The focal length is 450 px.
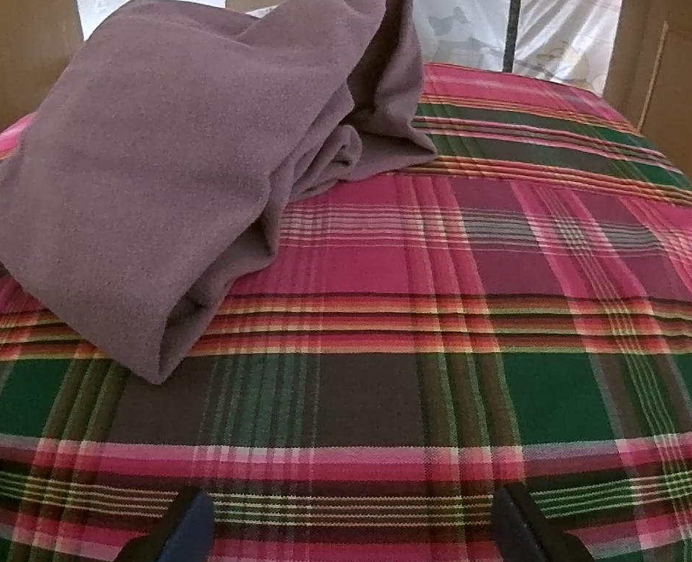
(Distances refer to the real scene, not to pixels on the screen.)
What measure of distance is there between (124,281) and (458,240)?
0.14 metres

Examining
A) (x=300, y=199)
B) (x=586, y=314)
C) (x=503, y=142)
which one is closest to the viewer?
(x=586, y=314)

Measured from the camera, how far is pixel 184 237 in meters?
0.16

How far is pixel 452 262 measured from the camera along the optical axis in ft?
0.64

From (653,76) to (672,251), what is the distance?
1280 millimetres

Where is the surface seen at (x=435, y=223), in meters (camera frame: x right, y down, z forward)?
(0.043, -0.029, 0.217)

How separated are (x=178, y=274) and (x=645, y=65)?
1.54m

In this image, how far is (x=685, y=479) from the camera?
0.362 ft

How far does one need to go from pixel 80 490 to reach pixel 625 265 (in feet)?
0.83

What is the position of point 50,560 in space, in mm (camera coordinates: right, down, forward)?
(-94, 80, 97)

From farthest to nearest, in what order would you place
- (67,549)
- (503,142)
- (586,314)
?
1. (503,142)
2. (586,314)
3. (67,549)

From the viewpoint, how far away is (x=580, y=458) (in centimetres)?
12.1

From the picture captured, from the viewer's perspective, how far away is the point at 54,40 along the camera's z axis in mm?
1047

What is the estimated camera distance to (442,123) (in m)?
0.33

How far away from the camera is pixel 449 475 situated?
0.394 ft

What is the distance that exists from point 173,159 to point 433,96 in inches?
11.29

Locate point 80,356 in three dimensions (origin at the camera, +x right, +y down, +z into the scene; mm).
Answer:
(-108, 26, 160)

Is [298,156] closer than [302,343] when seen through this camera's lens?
No

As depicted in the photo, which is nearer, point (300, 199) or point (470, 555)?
point (470, 555)

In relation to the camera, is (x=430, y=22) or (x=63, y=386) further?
(x=430, y=22)

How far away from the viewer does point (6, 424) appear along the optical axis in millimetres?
135

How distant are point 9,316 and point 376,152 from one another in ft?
0.73

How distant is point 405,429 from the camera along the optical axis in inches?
5.21
